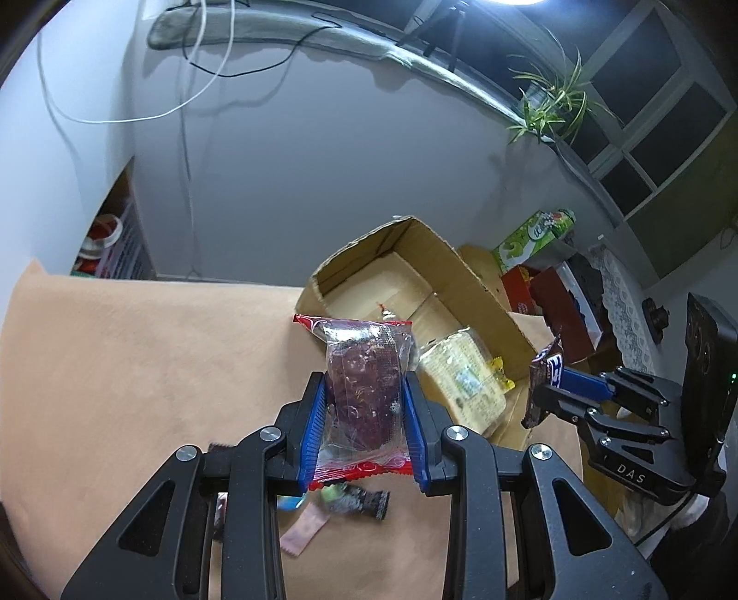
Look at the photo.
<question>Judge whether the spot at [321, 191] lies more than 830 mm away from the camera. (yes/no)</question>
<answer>No.</answer>
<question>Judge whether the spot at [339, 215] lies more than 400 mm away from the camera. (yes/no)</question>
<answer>Yes.</answer>
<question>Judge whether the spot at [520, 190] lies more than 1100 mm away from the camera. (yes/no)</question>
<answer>No.</answer>
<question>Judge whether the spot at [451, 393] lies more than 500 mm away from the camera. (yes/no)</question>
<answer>No.</answer>
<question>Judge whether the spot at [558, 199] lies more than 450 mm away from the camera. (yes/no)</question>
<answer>Yes.</answer>
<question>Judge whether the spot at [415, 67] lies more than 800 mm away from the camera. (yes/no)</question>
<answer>No.</answer>
